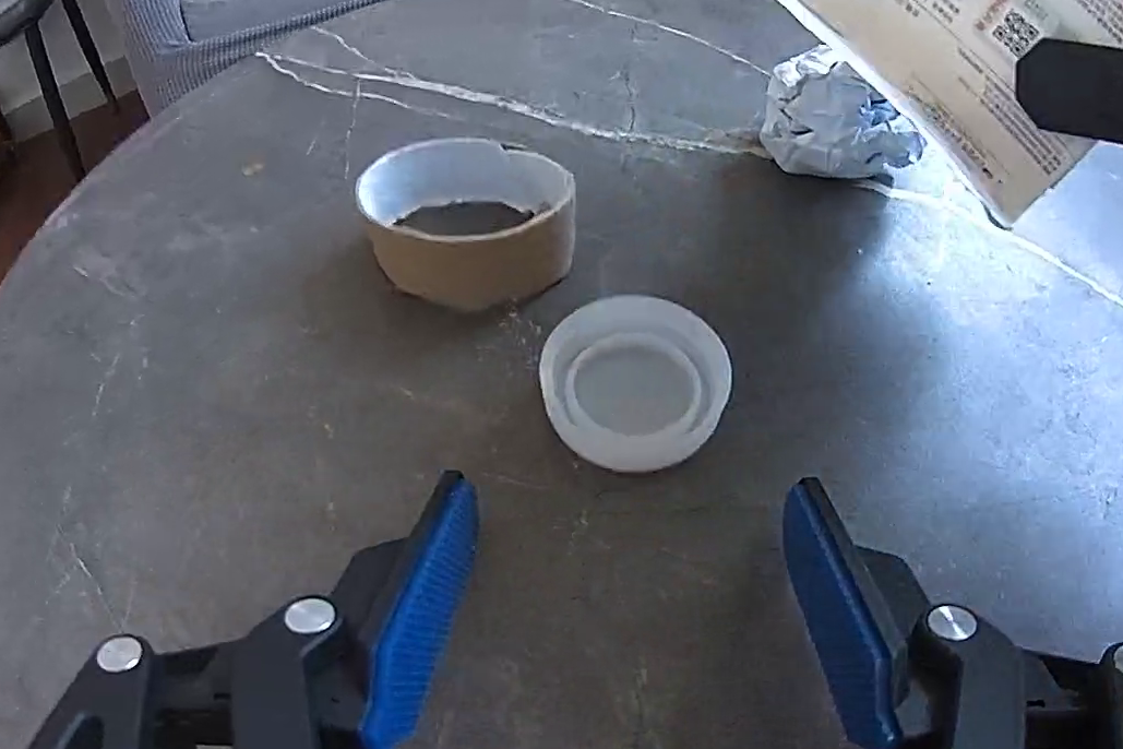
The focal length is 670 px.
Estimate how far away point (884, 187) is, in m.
0.204
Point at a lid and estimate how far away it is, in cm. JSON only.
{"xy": [636, 383], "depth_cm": 14.6}
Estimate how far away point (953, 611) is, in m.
0.075
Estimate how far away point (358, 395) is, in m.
0.146
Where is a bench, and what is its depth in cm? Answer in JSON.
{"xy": [1013, 424], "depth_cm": 14.7}
